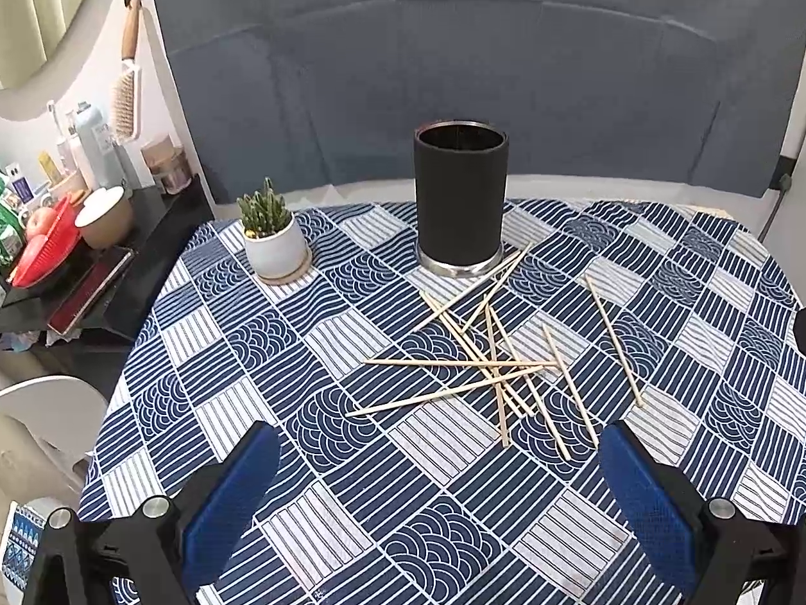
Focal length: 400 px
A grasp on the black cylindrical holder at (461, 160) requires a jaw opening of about 0.099 m.
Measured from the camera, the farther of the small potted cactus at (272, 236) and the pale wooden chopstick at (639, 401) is the small potted cactus.
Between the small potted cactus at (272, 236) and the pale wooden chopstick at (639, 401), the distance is 0.451 m.
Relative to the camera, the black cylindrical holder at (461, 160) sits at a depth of 0.378 m.
